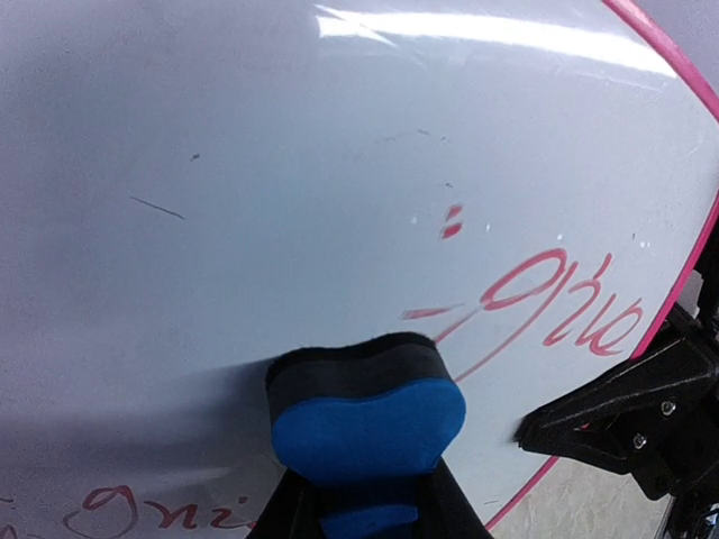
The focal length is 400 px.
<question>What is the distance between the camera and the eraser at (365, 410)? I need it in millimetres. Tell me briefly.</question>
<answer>About 70mm from the camera.</answer>
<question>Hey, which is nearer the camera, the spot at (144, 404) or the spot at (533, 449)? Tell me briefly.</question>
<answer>The nearer one is the spot at (144, 404).</answer>
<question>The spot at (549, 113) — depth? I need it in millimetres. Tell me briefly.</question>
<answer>The camera is 67mm from the spot at (549, 113).</answer>
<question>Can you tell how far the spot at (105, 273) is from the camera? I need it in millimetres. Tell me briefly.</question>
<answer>Estimated at 61mm.</answer>
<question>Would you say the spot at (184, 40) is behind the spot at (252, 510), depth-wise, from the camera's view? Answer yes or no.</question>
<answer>no</answer>
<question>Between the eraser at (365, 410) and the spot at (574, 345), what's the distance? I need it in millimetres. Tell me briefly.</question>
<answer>Just about 71mm.</answer>
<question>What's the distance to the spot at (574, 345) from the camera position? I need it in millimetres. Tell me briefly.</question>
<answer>I'd estimate 104mm.</answer>
